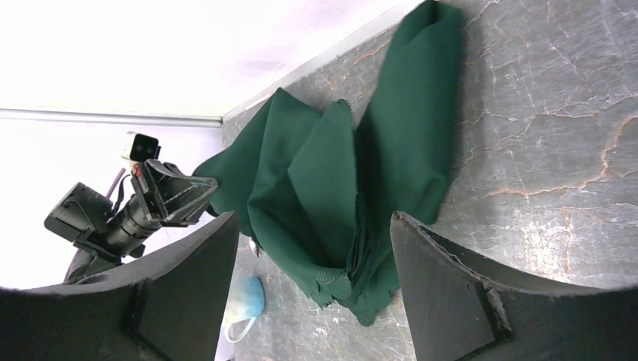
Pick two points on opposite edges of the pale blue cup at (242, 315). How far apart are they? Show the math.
Actual size ≈ 13.9 cm
Edge pixels: (237, 341), (251, 276)
Size in the image = sqrt((251 - 237)^2 + (341 - 276)^2) = 66 px
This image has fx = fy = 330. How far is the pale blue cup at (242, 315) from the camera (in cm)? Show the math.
Distance from the camera = focal length * actual size / size in the image = 330 * 13.9 / 66 = 69.5 cm
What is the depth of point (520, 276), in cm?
7.5
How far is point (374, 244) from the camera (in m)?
0.34
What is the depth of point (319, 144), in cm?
38.2
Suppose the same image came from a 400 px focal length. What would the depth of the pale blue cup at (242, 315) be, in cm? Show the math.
Distance from the camera = focal length * actual size / size in the image = 400 * 13.9 / 66 = 84.2 cm
